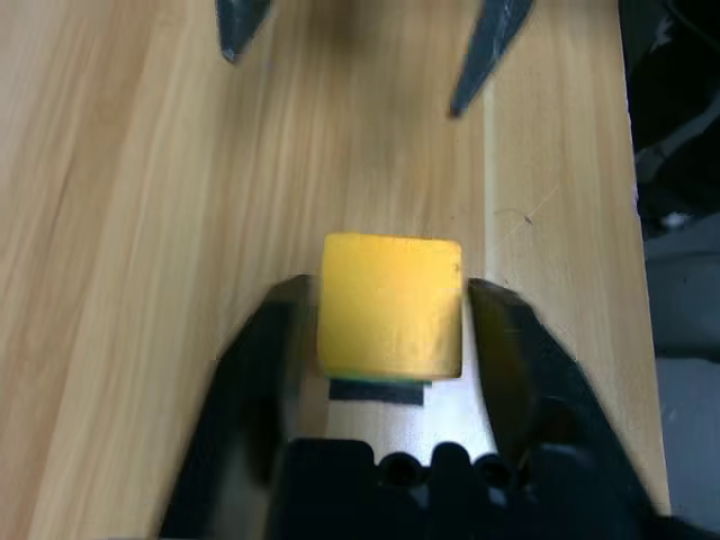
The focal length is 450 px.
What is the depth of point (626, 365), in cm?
23.7
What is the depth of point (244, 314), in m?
0.246
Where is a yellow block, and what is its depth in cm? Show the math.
Location: (390, 289)
Opposite edges: (388, 378), (391, 236)
Size in pixels = sqrt((391 - 388)**2 + (378 - 236)**2) = 142 px
Actual size ~ 3.7 cm
Depth = focal length * actual size / size in pixels = 450 * 3.7 / 142 = 11.7 cm
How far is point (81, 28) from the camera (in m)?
0.298
